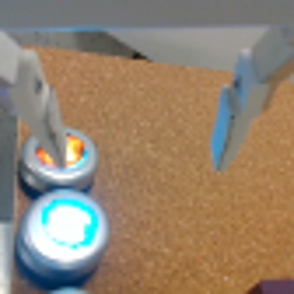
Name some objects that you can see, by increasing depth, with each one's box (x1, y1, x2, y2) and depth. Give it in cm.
- round silver metal container: [14, 189, 108, 287], 27.0 cm
- round silver metal container: [18, 126, 98, 192], 30.9 cm

